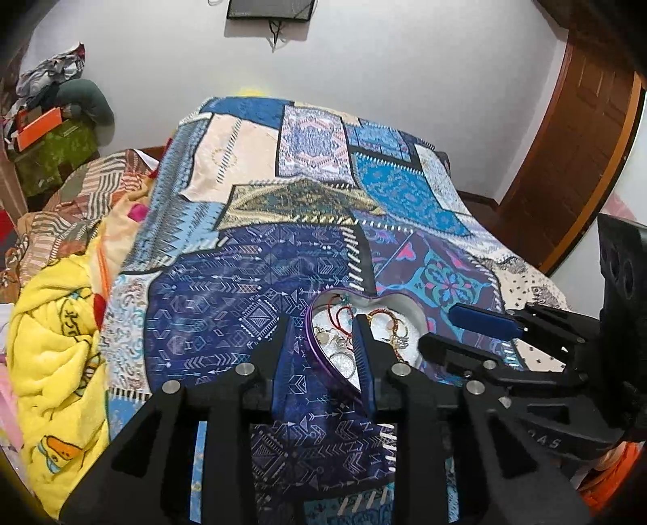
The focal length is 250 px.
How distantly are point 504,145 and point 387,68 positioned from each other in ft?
3.907

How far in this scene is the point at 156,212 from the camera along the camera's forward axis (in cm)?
29.8

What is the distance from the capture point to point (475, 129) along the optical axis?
4.417 feet

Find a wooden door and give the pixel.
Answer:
[574, 133]

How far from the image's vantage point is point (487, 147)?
4.803ft

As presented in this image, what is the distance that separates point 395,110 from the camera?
48.49 inches

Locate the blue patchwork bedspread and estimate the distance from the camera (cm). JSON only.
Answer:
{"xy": [291, 194], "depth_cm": 36.6}

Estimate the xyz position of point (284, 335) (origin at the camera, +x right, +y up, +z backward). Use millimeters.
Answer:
(-17, -32, -103)

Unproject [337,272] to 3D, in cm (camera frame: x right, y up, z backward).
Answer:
(1.2, -1.1, -23.4)

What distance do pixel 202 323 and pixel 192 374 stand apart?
4.3 centimetres

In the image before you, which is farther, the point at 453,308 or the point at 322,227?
the point at 322,227

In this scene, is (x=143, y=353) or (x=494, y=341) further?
(x=494, y=341)

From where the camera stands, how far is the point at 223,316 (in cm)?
18.5

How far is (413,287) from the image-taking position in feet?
0.785

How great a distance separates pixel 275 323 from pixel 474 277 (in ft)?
0.818

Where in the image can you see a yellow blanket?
[57,355]

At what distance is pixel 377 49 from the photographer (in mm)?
938

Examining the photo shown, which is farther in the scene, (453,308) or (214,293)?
(214,293)

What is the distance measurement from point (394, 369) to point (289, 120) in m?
0.638

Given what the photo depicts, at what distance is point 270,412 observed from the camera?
64 millimetres

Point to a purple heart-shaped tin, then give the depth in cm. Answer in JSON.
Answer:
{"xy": [313, 347], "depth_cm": 16.6}
